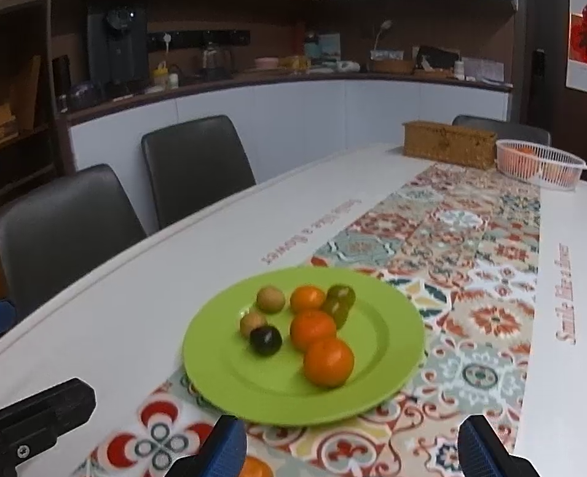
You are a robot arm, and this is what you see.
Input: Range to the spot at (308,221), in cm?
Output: Depth: 61.8 centimeters.
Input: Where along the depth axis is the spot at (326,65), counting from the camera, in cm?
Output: 218.5 centimeters from the camera.
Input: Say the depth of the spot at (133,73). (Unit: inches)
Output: Around 53.1 inches.
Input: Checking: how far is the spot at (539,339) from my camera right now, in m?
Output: Its depth is about 0.308 meters.
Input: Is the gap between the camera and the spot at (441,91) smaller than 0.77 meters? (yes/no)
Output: No
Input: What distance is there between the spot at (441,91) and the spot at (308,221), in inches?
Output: I'd say 61.2 inches.
